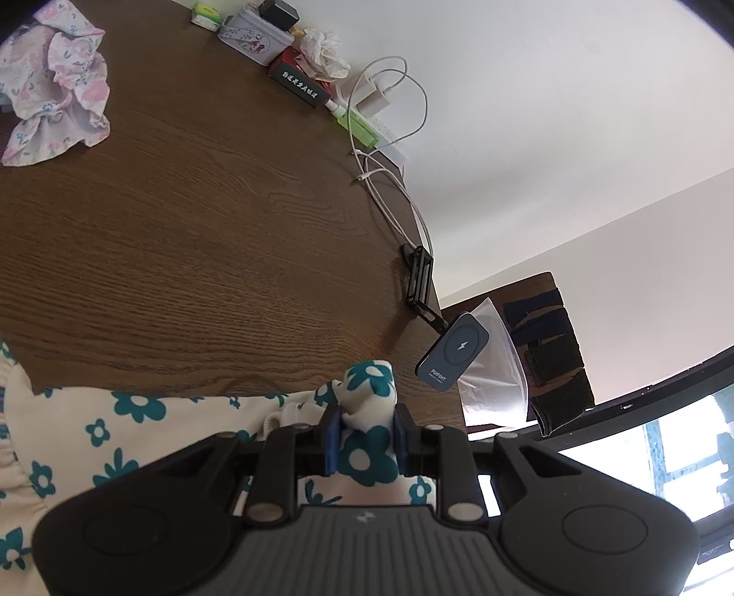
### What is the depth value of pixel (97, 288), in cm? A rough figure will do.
It's 16 centimeters away.

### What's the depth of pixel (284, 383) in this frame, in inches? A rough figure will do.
Close to 10 inches.

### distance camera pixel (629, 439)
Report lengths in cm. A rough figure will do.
Roughly 197 centimeters.

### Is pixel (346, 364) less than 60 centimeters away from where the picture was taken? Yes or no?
Yes

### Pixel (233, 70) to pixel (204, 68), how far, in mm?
I get 56 millimeters.

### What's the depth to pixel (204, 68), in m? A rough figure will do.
It's 0.29 meters away.

